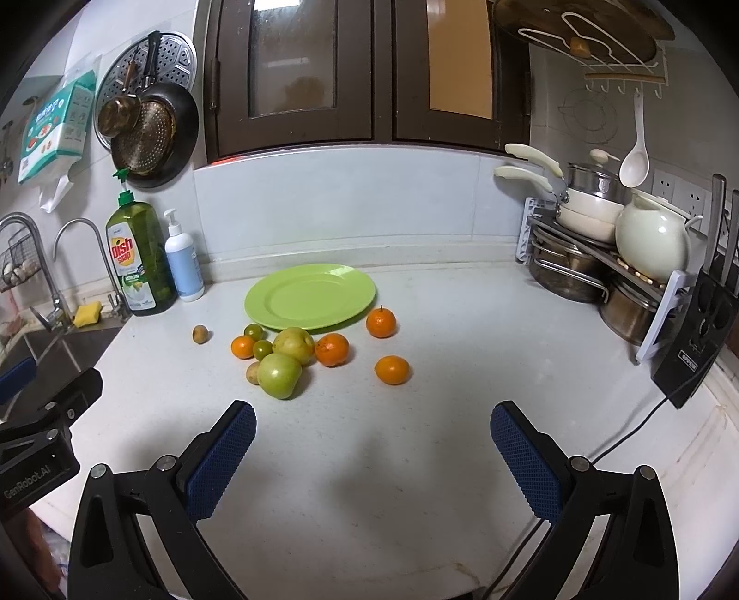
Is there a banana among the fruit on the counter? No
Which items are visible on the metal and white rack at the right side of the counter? Pots and pans
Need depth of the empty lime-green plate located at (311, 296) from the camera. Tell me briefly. Approximately 48.6 cm.
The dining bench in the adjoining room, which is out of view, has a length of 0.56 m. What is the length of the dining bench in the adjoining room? The dining bench in the adjoining room is 0.56 m long.
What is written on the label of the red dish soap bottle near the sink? The dish soap bottle is green rather than red, and its label reads "Dish".
